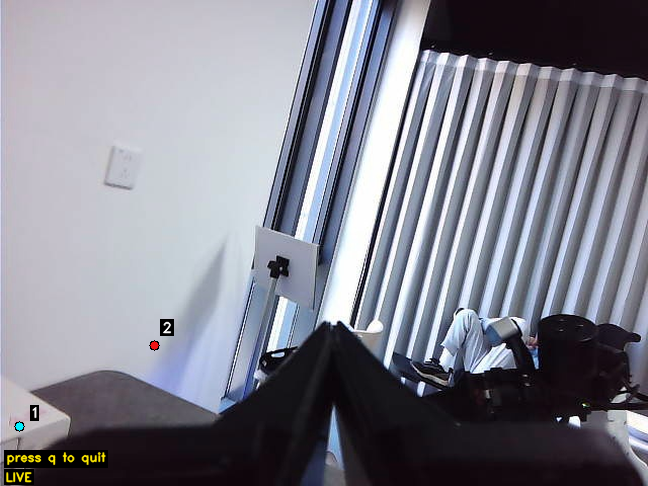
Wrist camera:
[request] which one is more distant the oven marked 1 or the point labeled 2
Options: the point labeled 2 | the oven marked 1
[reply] the point labeled 2
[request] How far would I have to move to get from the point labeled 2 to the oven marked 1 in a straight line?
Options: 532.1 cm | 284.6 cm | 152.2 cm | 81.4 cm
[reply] 81.4 cm
